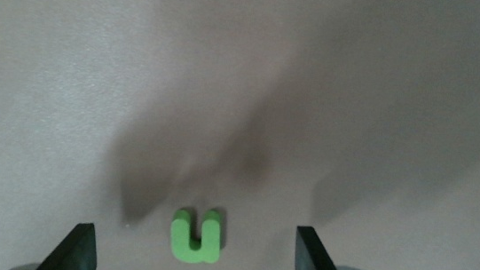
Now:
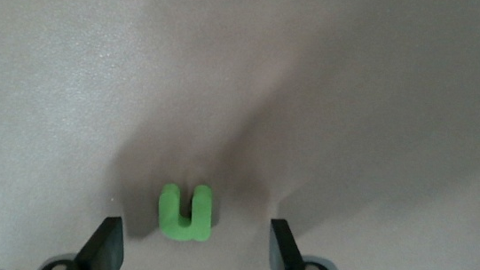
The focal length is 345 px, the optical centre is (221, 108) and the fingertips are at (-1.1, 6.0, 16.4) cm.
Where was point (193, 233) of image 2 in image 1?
[204, 255]
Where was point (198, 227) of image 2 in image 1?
[208, 250]
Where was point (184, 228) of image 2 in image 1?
[194, 251]
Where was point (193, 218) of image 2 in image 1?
[203, 241]
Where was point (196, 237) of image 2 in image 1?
[207, 259]
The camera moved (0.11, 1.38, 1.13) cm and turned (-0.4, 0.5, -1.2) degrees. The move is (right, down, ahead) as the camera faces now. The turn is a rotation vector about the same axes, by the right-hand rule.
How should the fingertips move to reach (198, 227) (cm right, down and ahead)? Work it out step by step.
Match in image 1: (208, 250)
Lens distortion: small
Corrected for the turn = (208, 250) rotated by (0.4, -0.5, 1.2) degrees = (202, 247)
Disparity in y = 247 - 227 = 20 px
Pixels from centre = 247 - 108 = 139 px
Depth = (focal length * move down - pixels from centre * move ahead) / disparity = (345 * 1.38 - 139 * 1.13) / 20 = (476.1 - 157.07) / 20 = 319.03 / 20 = 16.0 cm
Right of the camera = (x - centre x) * depth / focal length = (198 - 221) * 16.0 / 345 = -1.1 cm
Down from the camera = (y - centre y) * depth / focal length = (227 - 108) * 16.0 / 345 = 5.5 cm
Offset = (right, down, depth) - fingertips = (-1.1, 5.5, 16.0) - (-1.1, 6.0, 16.4) = (0.0, -0.5, -0.4) cm
Would the fingertips close on that exact spot? yes
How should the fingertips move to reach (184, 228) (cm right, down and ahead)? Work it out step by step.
Match in image 1: (194, 251)
Lens distortion: small
Corrected for the turn = (194, 251) rotated by (0.4, -0.5, 1.2) degrees = (188, 248)
Disparity in y = 248 - 228 = 20 px
Pixels from centre = 248 - 108 = 140 px
Depth = (focal length * move down - pixels from centre * move ahead) / disparity = (345 * 1.38 - 140 * 1.13) / 20 = (476.1 - 158.2) / 20 = 317.9 / 20 = 15.9 cm
Right of the camera = (x - centre x) * depth / focal length = (184 - 221) * 15.9 / 345 = -1.7 cm
Down from the camera = (y - centre y) * depth / focal length = (228 - 108) * 15.9 / 345 = 5.5 cm
Offset = (right, down, depth) - fingertips = (-1.7, 5.5, 15.9) - (-1.1, 6.0, 16.4) = (-0.6, -0.5, -0.5) cm
Would the fingertips close on that exact spot? yes
